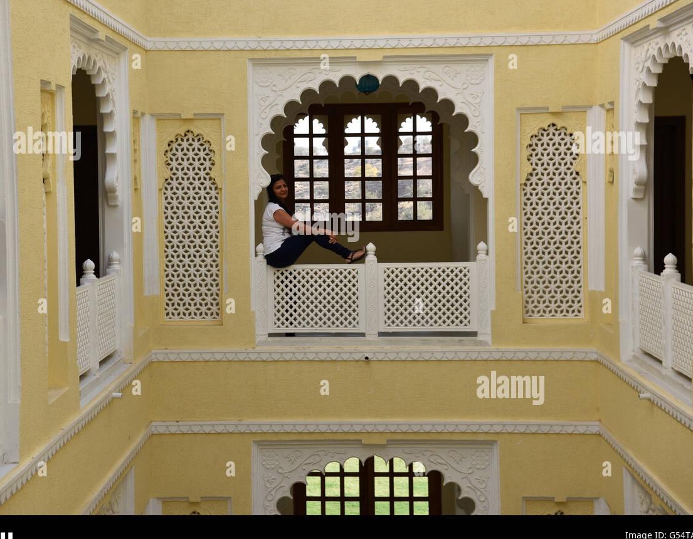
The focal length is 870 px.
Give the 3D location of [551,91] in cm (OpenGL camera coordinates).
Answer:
(160, 139, -681)

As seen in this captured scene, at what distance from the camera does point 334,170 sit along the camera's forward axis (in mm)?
9779

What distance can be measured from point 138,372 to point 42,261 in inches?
85.5

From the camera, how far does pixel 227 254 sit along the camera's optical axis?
696 cm

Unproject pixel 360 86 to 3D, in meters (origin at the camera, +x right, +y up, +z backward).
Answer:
(0.11, 1.48, -7.04)

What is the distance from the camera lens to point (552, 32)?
22.1 ft

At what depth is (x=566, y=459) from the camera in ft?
22.7

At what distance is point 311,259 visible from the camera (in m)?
10.0

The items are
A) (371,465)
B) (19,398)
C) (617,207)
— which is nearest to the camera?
(19,398)

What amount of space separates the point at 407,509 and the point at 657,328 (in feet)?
16.1

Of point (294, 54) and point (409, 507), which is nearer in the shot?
point (294, 54)

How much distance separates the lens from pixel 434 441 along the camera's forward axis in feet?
23.2

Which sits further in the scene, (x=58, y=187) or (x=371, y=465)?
(x=371, y=465)

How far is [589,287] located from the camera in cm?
689

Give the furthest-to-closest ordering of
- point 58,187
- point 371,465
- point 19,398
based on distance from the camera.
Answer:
point 371,465
point 58,187
point 19,398

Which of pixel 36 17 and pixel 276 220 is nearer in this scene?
pixel 36 17

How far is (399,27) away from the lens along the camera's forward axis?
6.82m

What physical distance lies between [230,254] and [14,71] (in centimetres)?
307

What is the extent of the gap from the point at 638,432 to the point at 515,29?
315 centimetres

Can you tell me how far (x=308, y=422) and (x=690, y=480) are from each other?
306cm

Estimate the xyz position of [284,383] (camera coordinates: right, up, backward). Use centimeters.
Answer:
(-50, -92, -701)

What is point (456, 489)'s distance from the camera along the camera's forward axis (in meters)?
7.65

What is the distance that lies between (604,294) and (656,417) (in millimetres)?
1436
